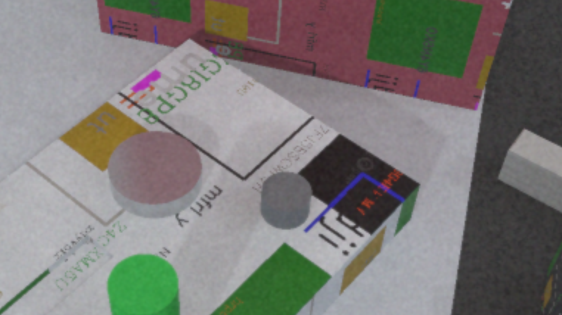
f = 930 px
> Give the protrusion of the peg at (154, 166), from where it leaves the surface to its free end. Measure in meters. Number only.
0.01
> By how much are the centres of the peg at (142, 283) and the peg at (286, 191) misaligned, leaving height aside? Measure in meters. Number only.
0.08
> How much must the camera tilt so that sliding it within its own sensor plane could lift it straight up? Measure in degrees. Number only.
51
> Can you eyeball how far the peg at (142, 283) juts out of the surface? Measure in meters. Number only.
0.05
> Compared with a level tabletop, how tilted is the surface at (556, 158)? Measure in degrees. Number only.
0
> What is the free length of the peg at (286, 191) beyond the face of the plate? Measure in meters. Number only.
0.01
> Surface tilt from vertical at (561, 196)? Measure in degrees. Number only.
0
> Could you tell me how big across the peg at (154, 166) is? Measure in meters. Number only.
0.04
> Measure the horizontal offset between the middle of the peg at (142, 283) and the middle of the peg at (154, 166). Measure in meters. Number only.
0.08
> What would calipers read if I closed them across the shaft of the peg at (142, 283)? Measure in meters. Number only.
0.02
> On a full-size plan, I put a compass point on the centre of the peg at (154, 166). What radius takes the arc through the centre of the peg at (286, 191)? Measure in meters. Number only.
0.05
